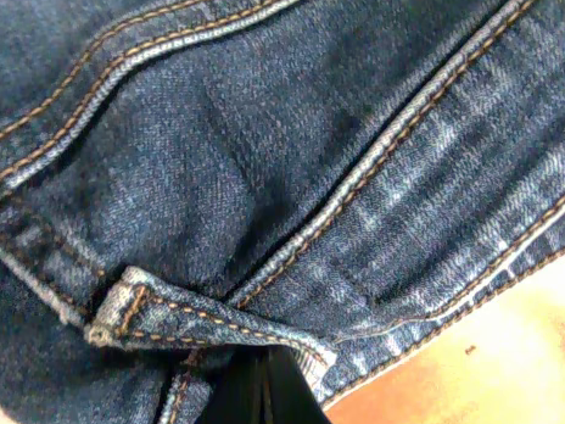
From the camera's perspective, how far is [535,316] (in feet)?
1.077

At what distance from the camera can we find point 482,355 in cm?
32.3

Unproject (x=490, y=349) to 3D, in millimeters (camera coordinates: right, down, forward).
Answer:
(167, 111, 324)

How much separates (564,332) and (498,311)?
71 millimetres

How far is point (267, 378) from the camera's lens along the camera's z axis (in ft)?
0.232

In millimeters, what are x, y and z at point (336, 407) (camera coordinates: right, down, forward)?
(41, 149, 301)

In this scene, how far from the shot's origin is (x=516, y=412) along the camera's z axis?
0.343m

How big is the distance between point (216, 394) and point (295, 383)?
0.045ft

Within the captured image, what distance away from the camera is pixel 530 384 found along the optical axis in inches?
13.42

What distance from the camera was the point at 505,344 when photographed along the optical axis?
0.327 m

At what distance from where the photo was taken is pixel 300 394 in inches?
2.54

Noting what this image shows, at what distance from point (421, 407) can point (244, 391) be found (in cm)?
30.7

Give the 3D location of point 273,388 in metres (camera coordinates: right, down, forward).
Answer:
(-0.002, 0.030, 0.067)

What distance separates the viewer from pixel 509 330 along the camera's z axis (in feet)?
1.067

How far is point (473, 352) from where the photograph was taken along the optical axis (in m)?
0.321
